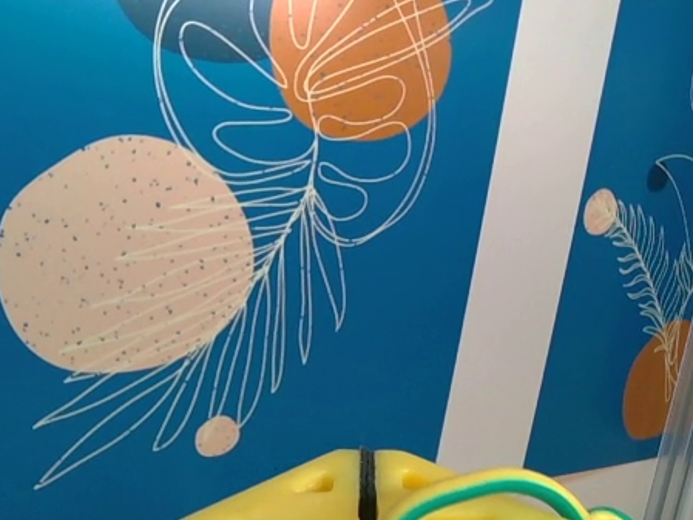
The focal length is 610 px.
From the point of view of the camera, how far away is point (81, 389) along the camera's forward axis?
0.428 m

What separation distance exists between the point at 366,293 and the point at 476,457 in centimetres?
23.5

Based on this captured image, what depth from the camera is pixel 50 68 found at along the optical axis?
0.378m

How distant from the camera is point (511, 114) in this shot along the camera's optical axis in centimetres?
55.4

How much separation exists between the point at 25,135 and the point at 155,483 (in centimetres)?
27.1

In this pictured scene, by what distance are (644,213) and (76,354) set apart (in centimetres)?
58.8

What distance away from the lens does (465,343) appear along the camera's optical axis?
1.922 ft

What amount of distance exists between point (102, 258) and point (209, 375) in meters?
0.121

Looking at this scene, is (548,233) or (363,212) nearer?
(363,212)

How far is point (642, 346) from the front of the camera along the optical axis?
720 millimetres

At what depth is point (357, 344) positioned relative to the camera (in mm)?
529

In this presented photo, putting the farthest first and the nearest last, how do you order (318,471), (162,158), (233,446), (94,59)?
(233,446), (162,158), (94,59), (318,471)

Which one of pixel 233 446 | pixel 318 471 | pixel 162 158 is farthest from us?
pixel 233 446

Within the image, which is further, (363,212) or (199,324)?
(363,212)

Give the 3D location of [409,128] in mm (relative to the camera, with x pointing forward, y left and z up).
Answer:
(507, -53, 110)

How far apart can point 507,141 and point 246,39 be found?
0.847 ft

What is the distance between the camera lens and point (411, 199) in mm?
523

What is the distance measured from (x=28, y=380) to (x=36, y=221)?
0.356ft

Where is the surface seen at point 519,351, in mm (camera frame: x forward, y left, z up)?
(622, -178, -94)

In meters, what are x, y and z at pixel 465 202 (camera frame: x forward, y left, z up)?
(0.550, -0.108, 0.052)

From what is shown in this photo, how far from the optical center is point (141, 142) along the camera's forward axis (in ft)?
1.353

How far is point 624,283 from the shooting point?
679 millimetres

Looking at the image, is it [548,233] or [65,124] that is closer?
[65,124]
